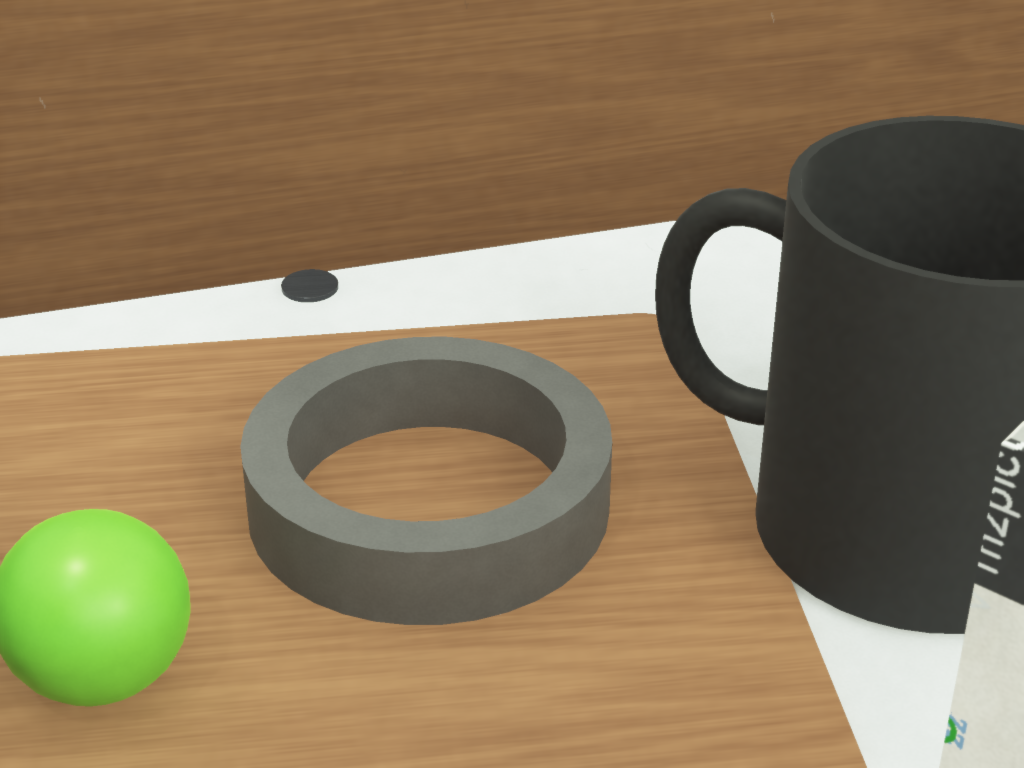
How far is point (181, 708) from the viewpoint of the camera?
1.390 ft

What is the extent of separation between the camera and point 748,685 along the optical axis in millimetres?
431

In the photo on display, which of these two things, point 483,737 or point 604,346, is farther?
point 604,346

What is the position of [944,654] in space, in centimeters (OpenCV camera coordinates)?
(10.9, 6.8, 44.3)

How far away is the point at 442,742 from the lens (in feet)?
1.359

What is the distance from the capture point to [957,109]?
102.2 centimetres

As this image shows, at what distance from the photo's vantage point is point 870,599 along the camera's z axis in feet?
1.465

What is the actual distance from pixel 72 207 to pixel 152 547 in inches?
20.44

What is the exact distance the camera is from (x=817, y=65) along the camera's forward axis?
978mm

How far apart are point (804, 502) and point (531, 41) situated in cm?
52.0

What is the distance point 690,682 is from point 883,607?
0.055 meters

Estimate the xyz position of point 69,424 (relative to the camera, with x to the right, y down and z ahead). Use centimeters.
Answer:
(-13.2, 1.2, 52.3)

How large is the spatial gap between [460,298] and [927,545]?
20.9cm

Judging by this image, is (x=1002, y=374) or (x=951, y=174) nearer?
(x=1002, y=374)

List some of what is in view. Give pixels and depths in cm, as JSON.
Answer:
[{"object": "coin", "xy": [309, 285], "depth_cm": 59.1}, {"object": "mug", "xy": [877, 358], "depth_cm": 41.0}]

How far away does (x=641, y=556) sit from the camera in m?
0.472

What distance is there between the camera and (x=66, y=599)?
0.396 m

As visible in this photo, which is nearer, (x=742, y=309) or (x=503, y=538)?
(x=503, y=538)
